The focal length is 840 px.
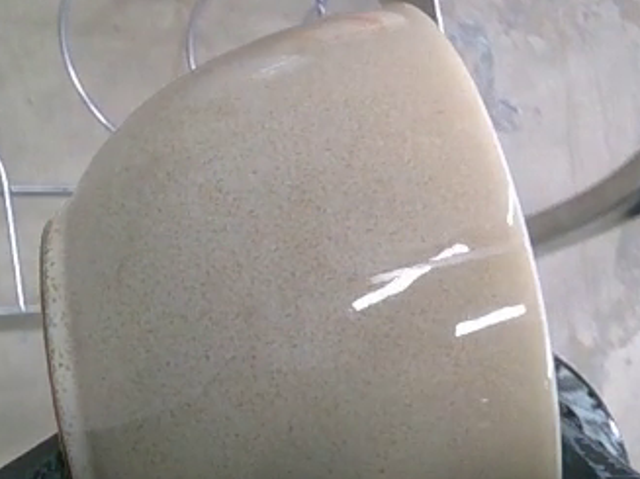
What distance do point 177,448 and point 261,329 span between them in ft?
0.061

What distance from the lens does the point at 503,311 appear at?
0.099 m

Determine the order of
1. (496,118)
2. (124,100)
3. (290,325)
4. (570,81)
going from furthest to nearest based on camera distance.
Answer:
1. (570,81)
2. (496,118)
3. (124,100)
4. (290,325)

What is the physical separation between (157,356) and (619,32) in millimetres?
422

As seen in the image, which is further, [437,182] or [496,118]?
[496,118]

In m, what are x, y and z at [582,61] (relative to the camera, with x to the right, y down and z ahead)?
(0.138, -0.093, 0.438)

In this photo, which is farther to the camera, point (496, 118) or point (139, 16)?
point (496, 118)

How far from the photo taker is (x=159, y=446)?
10.6 centimetres

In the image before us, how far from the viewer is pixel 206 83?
0.122m

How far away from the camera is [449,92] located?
109mm

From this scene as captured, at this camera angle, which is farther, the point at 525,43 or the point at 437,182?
the point at 525,43

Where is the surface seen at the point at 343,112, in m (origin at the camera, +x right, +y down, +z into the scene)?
(0.003, -0.016, 0.111)

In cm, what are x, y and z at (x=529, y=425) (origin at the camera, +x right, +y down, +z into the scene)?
(2.5, 2.2, 9.9)

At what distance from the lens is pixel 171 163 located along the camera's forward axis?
4.48 inches

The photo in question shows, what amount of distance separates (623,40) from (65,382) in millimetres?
424

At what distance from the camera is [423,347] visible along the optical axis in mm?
99

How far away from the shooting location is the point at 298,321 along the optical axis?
0.334ft

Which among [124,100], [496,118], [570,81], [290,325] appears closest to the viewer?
[290,325]

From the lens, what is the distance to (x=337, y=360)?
100 mm

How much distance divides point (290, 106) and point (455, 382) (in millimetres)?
42

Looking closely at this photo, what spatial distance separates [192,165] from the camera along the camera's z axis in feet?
0.369
